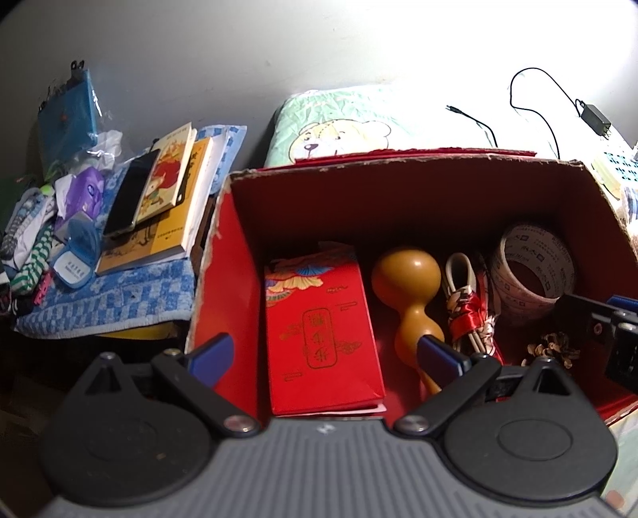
Looking through the camera, the tan gourd at x=409, y=291 is about 9.0 inches away.
Of the blue checked towel at x=112, y=299 and the phone at x=130, y=191, the one in front from the camera's view is the blue checked towel.
The depth gap between the red cardboard box at x=223, y=303 and the farther red envelope pack at x=321, y=331 is 1.5 inches.
In camera coordinates, the pine cone at x=552, y=349 has a depth of 7.2 inches.
From the viewpoint of this photo, the tape roll at x=530, y=275 is 10.4 inches away.
From the viewpoint of this photo, the spot at pixel x=290, y=166 is 7.9 inches away.
The direct distance between the pine cone at x=552, y=349 and the red cardboard box at x=223, y=303 works out to 9.9 inches.
